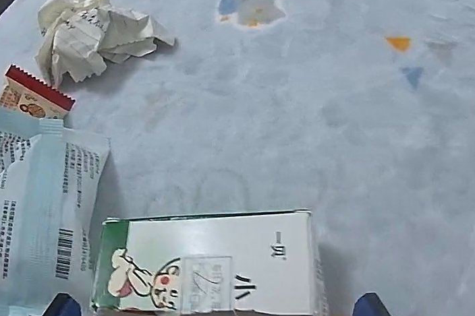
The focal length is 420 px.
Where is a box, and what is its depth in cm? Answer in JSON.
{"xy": [246, 273], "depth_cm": 13.9}
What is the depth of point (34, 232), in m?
0.15
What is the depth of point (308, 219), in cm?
14.2
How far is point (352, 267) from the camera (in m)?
0.16
